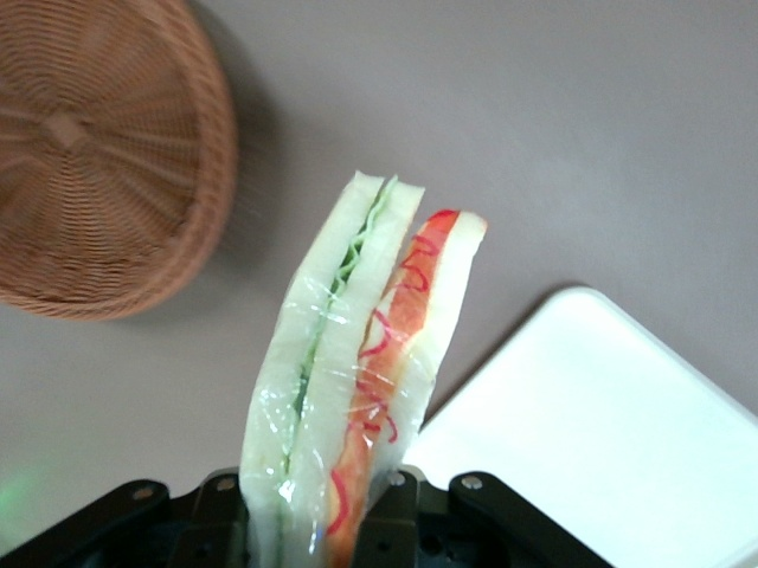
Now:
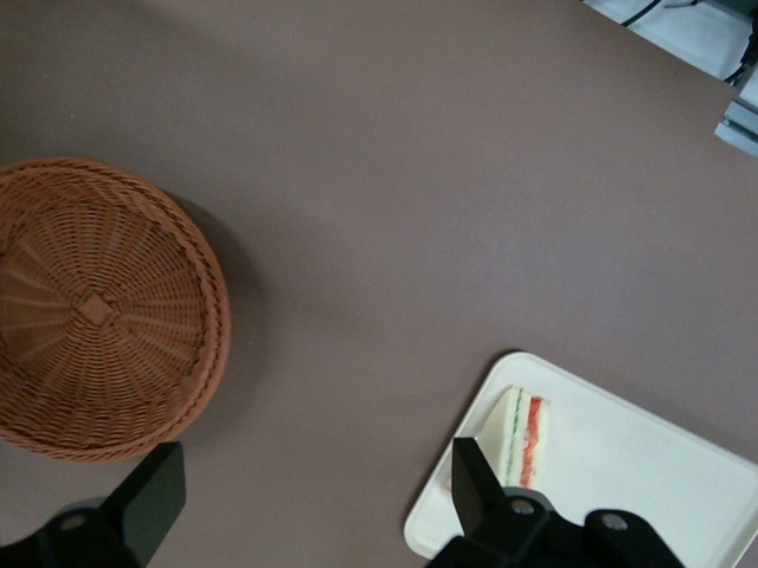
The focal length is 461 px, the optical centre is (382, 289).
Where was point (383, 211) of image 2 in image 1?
[455, 66]
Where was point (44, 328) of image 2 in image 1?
[2, 142]
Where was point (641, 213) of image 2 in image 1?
out of view
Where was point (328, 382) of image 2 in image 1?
hidden
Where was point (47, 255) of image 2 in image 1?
[3, 40]
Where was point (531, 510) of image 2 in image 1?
on the gripper
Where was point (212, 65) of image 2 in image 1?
out of view
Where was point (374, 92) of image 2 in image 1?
out of view
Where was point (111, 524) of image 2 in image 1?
on the gripper
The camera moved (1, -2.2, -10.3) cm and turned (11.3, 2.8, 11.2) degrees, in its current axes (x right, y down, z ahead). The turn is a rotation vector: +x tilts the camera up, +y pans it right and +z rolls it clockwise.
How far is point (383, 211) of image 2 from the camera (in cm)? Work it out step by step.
In image 1: (455, 66)
Lens distortion: small
Corrected for the turn = (455, 66) rotated by (-11.3, -2.8, -11.2) degrees = (395, 163)
Shift in y = 163 - 211 = -48 px
Pixels from centre = 163 - 289 = -126 px
Depth = (focal length * move down - pixels from centre * move ahead) / shift = (461 * (-2.2) - (-126) * (-10.3)) / (-48) = (-1014.2 - 1297.8) / (-48) = -2312 / (-48) = 48.2 cm
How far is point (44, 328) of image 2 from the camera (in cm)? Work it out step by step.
In image 1: (2, 142)
Lens distortion: small
Corrected for the turn = (2, 142) rotated by (-11.3, -2.8, -11.2) degrees = (-39, 311)
Shift in x = -39 - 44 = -83 px
Pixels from centre = -39 - 382 = -421 px
Depth = (focal length * move right - pixels from centre * move ahead) / shift = (461 * 1 - (-421) * (-10.3)) / (-83) = (461 - 4336.3) / (-83) = -3875.3 / (-83) = 46.7 cm
